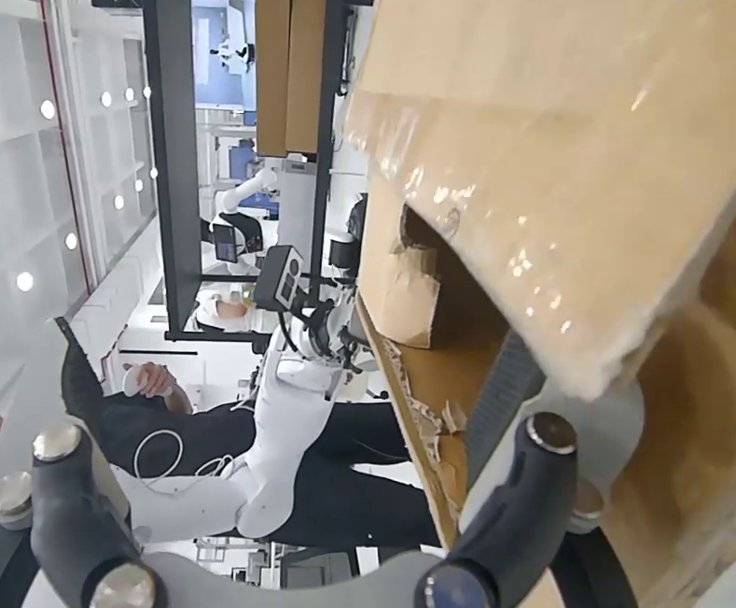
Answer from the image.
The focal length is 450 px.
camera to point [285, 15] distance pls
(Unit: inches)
30.0
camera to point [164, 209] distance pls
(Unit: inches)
33.9
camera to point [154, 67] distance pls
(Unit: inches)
29.6
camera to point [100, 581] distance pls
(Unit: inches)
2.3
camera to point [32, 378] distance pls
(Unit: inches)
3.6
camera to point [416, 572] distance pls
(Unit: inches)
2.5
